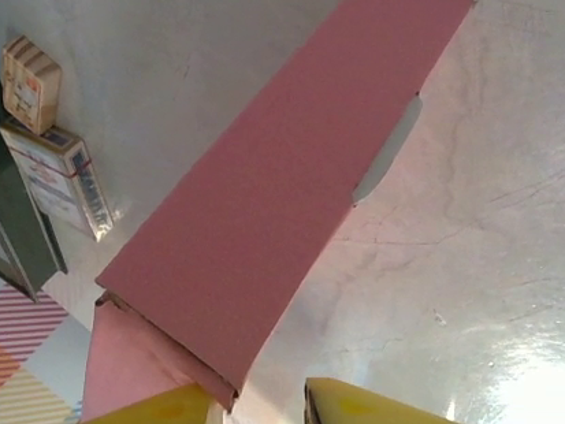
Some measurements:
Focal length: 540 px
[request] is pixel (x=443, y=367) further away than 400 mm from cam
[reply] No
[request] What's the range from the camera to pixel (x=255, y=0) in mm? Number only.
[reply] 191
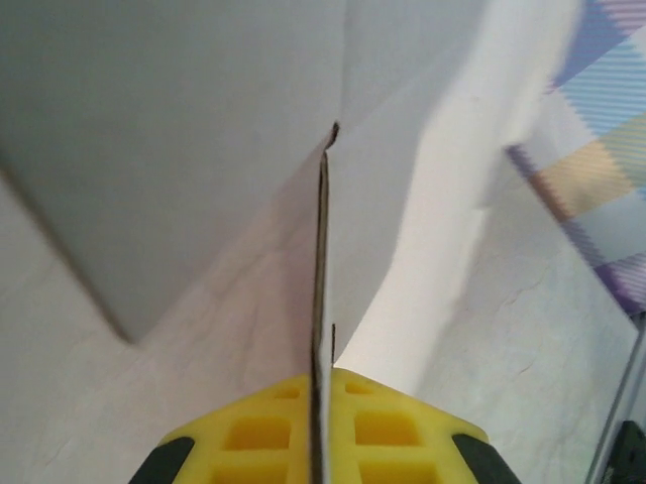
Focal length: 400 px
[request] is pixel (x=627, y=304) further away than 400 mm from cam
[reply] Yes
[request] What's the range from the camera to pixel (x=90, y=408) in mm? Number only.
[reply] 236
